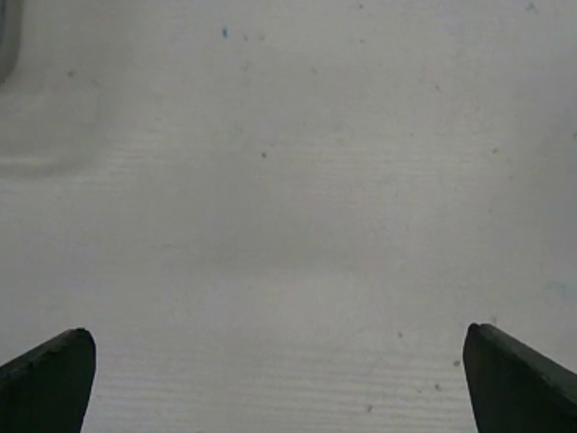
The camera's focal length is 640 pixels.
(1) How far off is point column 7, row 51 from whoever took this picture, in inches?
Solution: 12.3 in
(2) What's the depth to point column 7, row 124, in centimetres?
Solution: 31.2 cm
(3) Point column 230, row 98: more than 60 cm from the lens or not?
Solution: no
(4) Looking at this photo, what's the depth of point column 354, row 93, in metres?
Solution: 0.320 m
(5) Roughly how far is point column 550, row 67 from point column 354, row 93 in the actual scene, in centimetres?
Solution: 10.3 cm
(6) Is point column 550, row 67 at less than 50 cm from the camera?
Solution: yes
